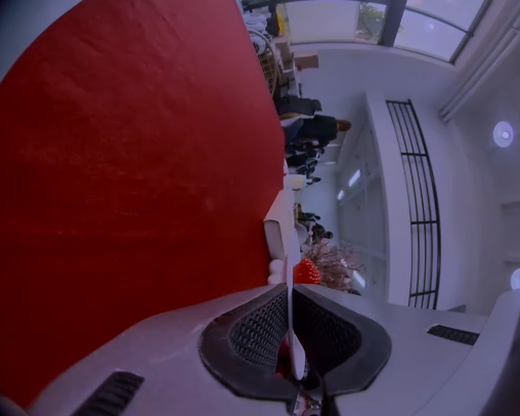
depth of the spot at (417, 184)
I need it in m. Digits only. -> 2.3
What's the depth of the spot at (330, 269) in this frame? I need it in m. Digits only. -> 0.4
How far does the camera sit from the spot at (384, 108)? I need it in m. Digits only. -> 2.6
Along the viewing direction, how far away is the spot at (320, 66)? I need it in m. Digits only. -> 2.4
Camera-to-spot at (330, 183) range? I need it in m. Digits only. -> 5.4
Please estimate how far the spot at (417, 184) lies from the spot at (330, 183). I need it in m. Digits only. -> 3.2
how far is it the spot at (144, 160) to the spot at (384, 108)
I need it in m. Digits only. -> 4.5
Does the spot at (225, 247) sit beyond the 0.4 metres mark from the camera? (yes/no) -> no
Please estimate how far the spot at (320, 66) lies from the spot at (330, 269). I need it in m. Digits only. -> 3.9
